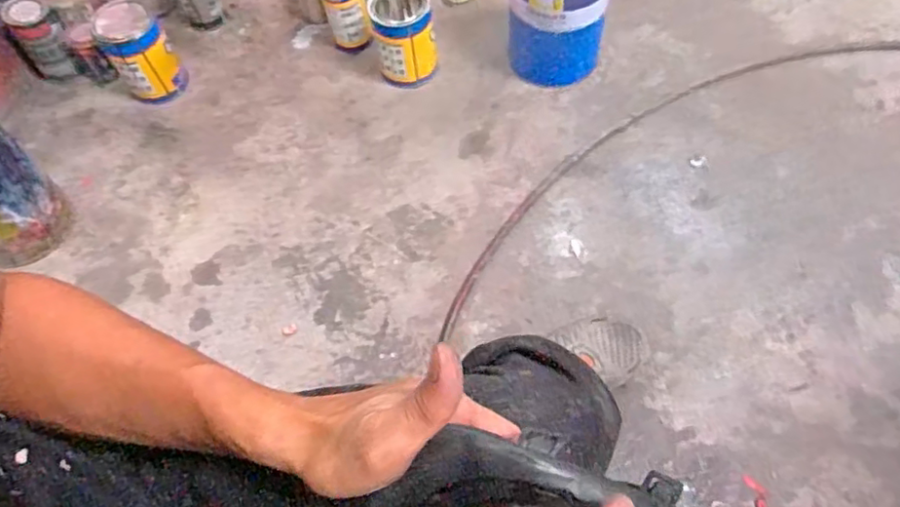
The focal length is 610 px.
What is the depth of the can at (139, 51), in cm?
107.7
